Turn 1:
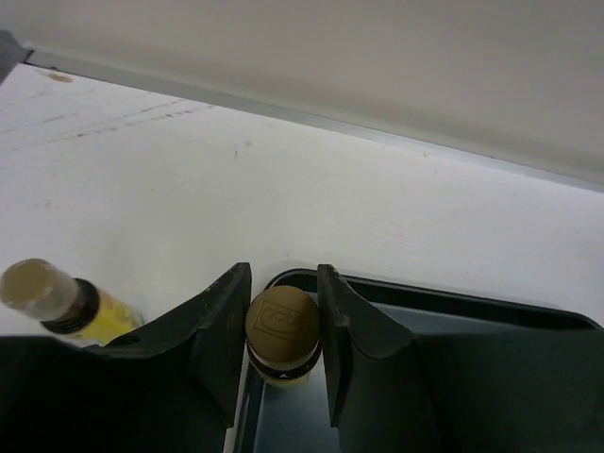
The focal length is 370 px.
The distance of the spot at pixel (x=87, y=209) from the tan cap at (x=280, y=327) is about 33 centimeters.
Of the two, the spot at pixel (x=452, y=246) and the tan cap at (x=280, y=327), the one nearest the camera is the tan cap at (x=280, y=327).
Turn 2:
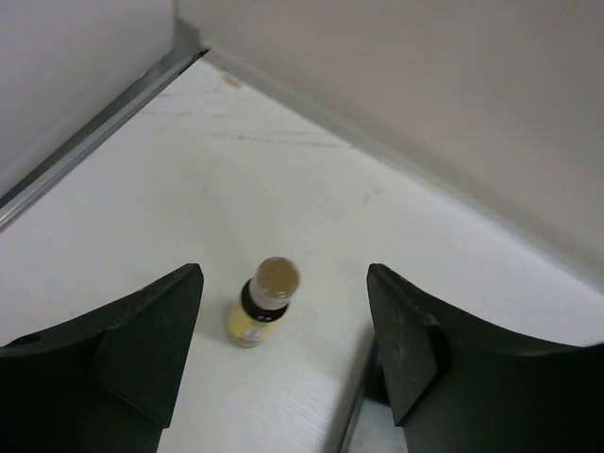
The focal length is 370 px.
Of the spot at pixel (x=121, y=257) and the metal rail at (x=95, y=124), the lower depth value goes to the spot at pixel (x=121, y=257).
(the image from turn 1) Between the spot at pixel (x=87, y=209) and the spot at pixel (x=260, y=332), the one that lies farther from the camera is the spot at pixel (x=87, y=209).
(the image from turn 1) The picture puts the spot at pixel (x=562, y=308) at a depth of 38 centimeters.
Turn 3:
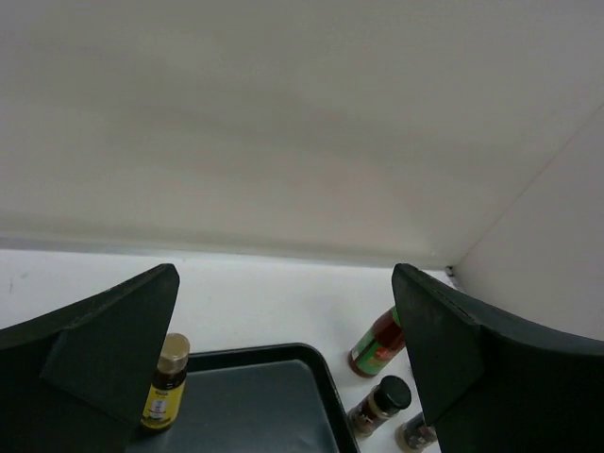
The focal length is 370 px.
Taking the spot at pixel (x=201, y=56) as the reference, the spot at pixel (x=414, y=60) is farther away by 7 centimeters.
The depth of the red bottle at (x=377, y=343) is 51 centimeters.
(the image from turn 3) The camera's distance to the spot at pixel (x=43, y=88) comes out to 41 centimeters.
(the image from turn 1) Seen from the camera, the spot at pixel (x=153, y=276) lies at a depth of 35 centimeters.
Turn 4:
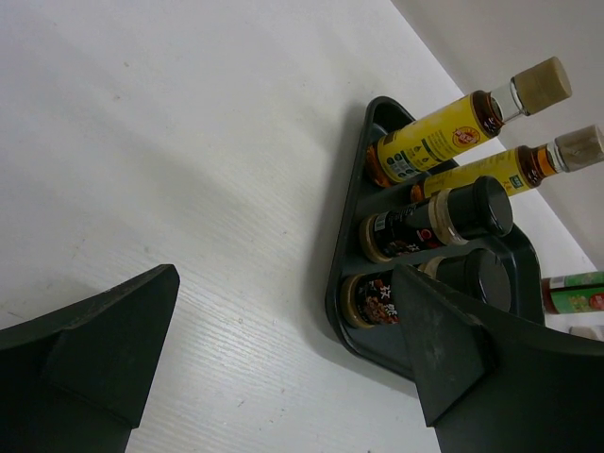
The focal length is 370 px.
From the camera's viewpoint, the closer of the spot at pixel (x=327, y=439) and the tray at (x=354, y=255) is the spot at pixel (x=327, y=439).
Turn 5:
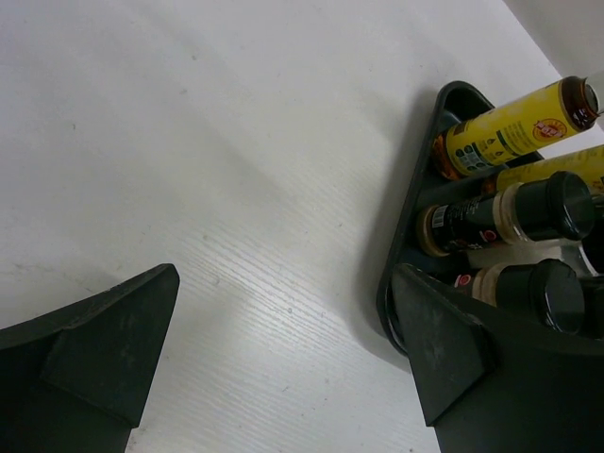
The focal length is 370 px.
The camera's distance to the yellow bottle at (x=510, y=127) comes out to 26 centimeters.
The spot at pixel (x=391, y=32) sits 31 centimeters from the camera.
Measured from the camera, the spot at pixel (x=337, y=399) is 23 centimeters away.
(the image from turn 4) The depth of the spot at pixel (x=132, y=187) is 20 centimeters.
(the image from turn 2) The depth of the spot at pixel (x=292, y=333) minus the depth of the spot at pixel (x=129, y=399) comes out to 28 centimeters.
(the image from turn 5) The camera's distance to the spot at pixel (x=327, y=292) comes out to 24 centimeters.
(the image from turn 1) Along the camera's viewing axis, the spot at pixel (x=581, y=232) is 43 centimeters out.
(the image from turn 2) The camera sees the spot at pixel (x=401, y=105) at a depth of 46 centimeters.
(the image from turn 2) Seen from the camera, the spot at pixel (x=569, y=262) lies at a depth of 51 centimeters.
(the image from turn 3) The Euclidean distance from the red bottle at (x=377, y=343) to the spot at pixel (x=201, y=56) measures 43 centimeters.
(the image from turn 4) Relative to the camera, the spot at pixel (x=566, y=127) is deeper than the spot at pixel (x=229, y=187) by 32 centimeters.
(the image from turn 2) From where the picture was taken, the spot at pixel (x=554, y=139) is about 40 centimeters away.
